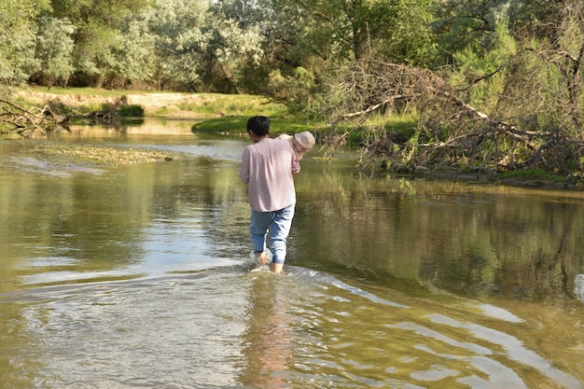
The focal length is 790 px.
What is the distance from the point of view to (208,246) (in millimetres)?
10672

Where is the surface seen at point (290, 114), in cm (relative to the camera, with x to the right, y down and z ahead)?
(-8, -441, 4350)

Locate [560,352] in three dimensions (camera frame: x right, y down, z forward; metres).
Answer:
(2.16, 1.27, 6.39)

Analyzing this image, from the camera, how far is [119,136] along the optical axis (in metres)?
35.2

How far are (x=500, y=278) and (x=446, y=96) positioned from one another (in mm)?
11127

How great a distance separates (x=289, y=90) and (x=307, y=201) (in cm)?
2746

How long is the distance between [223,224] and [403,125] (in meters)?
17.5

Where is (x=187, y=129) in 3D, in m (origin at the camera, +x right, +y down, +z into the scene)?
(-5.79, -3.60, 43.69)

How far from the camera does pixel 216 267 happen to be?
9.29 m

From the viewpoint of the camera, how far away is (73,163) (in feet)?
72.8

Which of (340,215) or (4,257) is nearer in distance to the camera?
(4,257)

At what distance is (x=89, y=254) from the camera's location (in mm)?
9930

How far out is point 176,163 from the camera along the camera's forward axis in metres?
23.7

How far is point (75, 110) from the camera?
5109 centimetres

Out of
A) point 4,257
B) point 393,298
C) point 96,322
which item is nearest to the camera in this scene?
point 96,322

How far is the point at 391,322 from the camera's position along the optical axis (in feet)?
23.2

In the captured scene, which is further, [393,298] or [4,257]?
[4,257]

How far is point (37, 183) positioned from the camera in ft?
57.3

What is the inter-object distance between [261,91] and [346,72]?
36905 mm

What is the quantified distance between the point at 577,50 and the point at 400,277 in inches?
473

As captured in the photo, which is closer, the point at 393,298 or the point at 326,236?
the point at 393,298

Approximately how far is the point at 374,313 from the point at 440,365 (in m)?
1.48

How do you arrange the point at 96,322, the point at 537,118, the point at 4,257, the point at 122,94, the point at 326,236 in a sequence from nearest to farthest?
the point at 96,322 → the point at 4,257 → the point at 326,236 → the point at 537,118 → the point at 122,94
